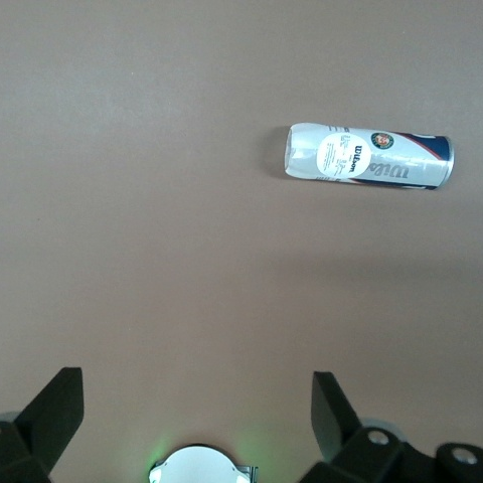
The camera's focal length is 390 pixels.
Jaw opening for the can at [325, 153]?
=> Roughly 6.9cm.
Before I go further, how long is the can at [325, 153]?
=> Roughly 22.3cm at its longest.
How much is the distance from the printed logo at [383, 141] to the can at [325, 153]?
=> Best guess: 7.9cm.
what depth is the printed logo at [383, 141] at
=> The camera is 50.8cm from the printed logo at [383, 141].
